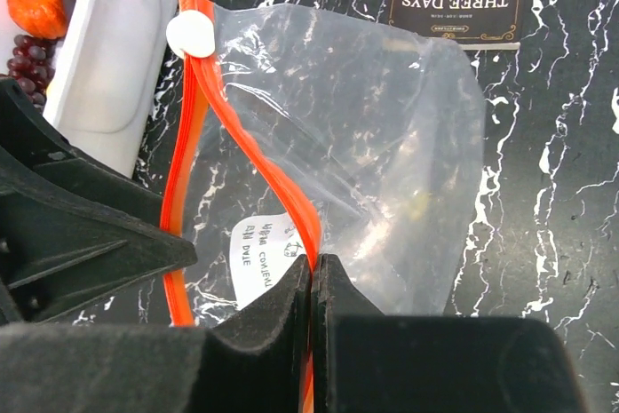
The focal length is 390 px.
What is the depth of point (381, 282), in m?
0.400
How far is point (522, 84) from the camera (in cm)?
39.3
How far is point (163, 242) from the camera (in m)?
0.195
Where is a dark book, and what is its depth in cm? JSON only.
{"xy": [480, 22], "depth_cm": 40.8}
